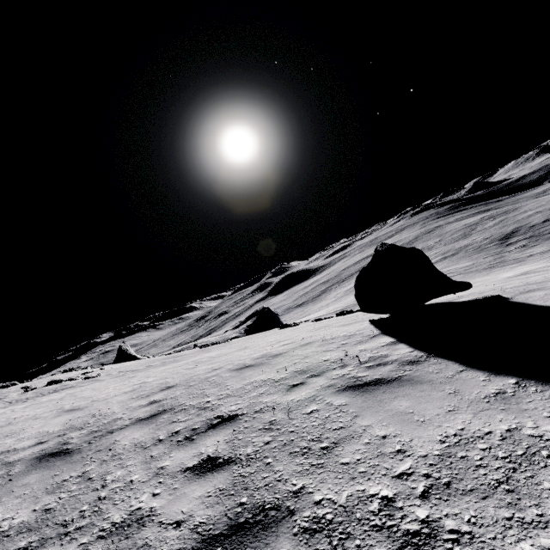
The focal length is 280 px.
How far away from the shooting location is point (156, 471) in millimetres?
3523

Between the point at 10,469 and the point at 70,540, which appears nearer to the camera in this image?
the point at 70,540

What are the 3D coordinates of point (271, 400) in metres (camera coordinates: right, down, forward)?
(-0.06, 2.09, 4.61)

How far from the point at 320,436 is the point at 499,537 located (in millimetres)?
1762

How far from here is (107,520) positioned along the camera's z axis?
2889 mm

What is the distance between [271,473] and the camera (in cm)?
284

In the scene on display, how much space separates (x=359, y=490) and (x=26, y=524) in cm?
393

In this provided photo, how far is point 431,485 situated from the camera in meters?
2.13

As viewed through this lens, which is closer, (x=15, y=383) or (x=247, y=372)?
(x=247, y=372)

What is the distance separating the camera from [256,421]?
4.01 m

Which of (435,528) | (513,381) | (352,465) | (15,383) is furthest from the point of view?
(15,383)

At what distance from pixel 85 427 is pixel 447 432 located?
287 inches

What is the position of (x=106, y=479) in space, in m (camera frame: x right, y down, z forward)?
(-2.25, 2.75, 3.69)

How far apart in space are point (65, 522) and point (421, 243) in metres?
73.3

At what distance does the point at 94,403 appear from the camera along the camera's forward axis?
28.3 feet

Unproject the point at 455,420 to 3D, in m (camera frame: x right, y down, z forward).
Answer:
(1.82, 1.46, 2.76)

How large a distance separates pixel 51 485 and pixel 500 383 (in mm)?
6134

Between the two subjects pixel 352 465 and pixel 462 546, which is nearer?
pixel 462 546

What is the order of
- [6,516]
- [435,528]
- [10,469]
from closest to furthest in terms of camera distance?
[435,528] < [6,516] < [10,469]

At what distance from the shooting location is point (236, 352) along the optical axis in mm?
10641

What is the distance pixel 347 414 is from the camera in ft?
11.4

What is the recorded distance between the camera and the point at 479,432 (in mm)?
2516

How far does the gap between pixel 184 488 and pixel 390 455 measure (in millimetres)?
2221
